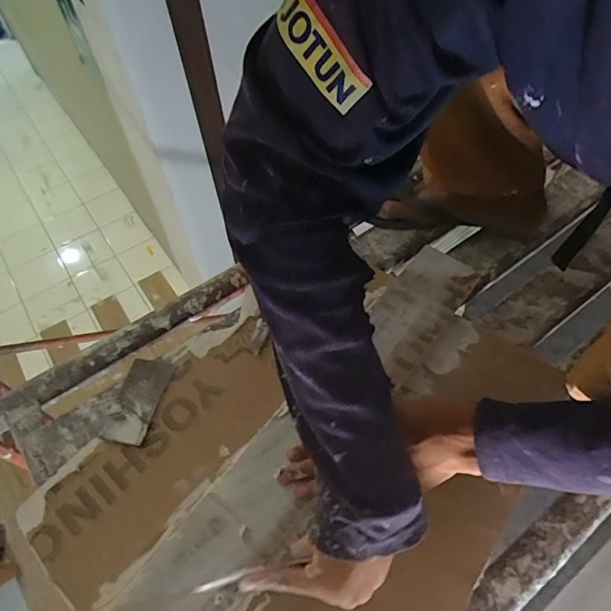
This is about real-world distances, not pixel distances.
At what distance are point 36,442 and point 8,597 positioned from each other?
1.807 m

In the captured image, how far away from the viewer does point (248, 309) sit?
0.585 meters

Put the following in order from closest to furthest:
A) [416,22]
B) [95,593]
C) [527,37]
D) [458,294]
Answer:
[416,22] → [527,37] → [95,593] → [458,294]

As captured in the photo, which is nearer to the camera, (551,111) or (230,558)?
(551,111)

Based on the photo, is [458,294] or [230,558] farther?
[458,294]

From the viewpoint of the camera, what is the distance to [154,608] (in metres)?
0.406

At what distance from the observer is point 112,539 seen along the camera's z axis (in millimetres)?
451

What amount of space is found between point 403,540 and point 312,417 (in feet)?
0.358

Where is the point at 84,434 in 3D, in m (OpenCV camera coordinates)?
(-0.253, 0.147, 0.522)

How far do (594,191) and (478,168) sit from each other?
225 millimetres

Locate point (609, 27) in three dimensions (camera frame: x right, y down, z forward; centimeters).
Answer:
(14.9, -13.6, 22.3)

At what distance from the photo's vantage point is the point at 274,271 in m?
0.297

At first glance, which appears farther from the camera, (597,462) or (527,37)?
(597,462)

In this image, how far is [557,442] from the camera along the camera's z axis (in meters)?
0.336

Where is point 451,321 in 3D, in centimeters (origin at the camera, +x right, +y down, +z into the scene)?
(17.6, 1.9, 55.2)

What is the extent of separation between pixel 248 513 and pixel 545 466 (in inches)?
10.73

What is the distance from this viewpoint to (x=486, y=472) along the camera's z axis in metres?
0.378

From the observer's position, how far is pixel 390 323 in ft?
1.833

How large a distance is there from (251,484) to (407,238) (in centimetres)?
39.9

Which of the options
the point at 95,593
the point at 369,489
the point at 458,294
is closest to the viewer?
the point at 369,489

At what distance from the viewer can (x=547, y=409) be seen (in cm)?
36.4

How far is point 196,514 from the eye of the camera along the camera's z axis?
17.77 inches

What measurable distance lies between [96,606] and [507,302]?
565 mm
